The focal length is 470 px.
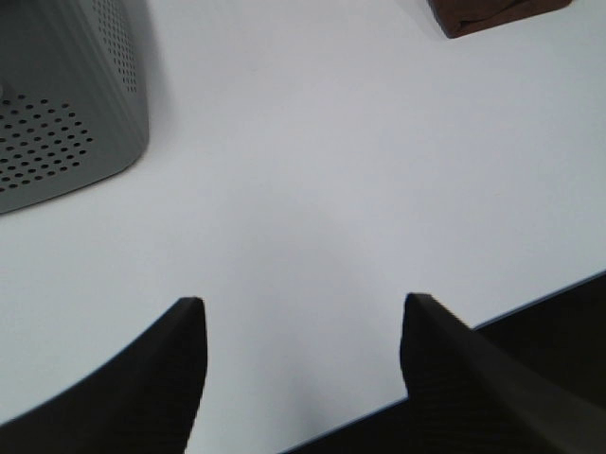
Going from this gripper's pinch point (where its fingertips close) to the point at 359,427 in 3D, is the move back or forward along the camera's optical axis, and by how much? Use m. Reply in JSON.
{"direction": "forward", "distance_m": 0.191}

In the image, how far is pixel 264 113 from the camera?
46.2cm

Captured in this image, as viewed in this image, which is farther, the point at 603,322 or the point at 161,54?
the point at 161,54

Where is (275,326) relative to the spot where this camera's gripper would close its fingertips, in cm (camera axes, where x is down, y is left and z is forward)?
(5.9, 2.0, 22.9)

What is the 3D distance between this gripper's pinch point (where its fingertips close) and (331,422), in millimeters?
224

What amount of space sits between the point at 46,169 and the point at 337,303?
9.83 inches

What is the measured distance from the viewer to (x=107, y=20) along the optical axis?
1.207 ft

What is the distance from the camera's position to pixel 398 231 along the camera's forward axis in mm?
387

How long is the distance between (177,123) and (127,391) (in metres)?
0.412

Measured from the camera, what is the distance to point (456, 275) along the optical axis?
36.3 centimetres

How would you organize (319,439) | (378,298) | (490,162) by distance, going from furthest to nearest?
(490,162) > (378,298) > (319,439)

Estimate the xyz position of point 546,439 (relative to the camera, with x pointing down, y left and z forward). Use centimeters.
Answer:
(3.0, -3.2, 6.1)

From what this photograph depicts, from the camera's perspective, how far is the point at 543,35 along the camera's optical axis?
1.636 feet

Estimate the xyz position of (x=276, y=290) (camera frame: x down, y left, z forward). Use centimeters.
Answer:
(6.6, 1.9, 36.5)

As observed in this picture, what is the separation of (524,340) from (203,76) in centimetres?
38.4

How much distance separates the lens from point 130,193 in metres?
0.420

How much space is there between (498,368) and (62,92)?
1.052ft

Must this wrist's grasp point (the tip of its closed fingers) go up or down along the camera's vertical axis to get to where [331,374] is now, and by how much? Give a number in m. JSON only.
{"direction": "down", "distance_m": 0.086}

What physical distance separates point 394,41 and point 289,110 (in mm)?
146

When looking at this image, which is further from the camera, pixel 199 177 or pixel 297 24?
pixel 297 24

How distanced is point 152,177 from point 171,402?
35.9 cm

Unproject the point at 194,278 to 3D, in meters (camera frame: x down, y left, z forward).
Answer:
(0.058, 0.085, 0.374)

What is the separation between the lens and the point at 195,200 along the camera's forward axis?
1.356ft

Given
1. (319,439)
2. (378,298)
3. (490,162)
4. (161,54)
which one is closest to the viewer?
(319,439)

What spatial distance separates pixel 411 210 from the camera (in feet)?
1.302

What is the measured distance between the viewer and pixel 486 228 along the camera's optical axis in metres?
0.384
